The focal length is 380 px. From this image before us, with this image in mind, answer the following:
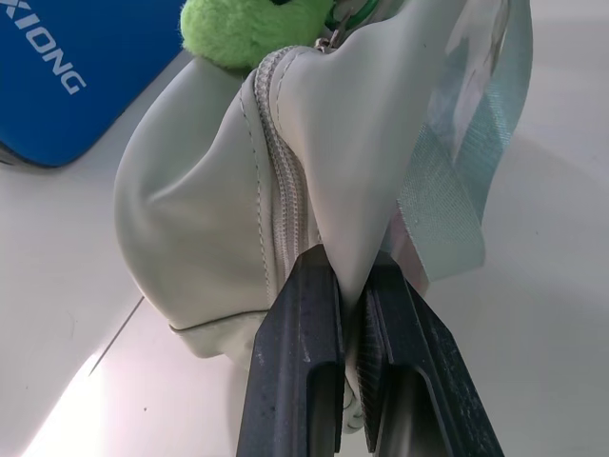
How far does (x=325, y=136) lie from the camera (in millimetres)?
76

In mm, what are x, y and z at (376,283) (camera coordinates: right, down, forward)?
(14, 10, 74)

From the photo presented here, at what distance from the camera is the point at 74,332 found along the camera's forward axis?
0.767ft

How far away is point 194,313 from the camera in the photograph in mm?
124

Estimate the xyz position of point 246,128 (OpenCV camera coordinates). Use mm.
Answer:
(-14, -25, 93)

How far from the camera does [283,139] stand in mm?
90

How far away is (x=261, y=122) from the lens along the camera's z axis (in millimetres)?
92

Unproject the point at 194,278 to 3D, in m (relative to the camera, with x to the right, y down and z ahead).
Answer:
(-0.034, 0.015, 0.115)

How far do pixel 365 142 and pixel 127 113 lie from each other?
34.6 cm

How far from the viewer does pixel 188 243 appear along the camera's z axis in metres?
0.107

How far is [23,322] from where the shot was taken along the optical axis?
0.800 feet

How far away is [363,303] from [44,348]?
23.9cm

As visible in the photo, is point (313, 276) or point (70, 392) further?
point (70, 392)

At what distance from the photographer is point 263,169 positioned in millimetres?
95

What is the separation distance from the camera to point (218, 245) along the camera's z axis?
4.26 inches

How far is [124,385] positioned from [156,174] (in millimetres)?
161

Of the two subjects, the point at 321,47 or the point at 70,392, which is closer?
the point at 321,47

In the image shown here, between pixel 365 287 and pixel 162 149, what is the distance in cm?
6.6

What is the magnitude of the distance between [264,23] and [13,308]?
10.29 inches

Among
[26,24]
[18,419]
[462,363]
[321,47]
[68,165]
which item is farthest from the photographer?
[68,165]

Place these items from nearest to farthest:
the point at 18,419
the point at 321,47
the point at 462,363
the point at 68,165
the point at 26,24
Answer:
the point at 462,363 < the point at 321,47 < the point at 18,419 < the point at 26,24 < the point at 68,165

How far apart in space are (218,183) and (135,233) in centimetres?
2.9

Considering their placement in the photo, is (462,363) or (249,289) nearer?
(462,363)
